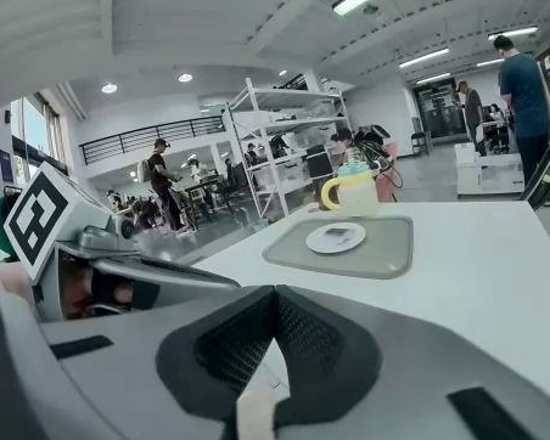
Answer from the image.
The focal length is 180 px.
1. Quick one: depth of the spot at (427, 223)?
38.5 cm
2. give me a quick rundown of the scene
A gripper is facing a white table that has a grey tray with a small white dish on it, and a pale cup with a yellow handle behind the tray. Behind the table is a large indoor workspace with white metal shelving and several people standing around. A black-and-white square marker is mounted on the left side of the device.
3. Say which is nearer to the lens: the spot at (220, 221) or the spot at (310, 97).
the spot at (310, 97)
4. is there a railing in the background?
Yes, there's a dark railing along the upper level at the back left.
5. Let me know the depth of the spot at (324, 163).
64.6 cm
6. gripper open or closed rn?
Looks closed, or nearly so.
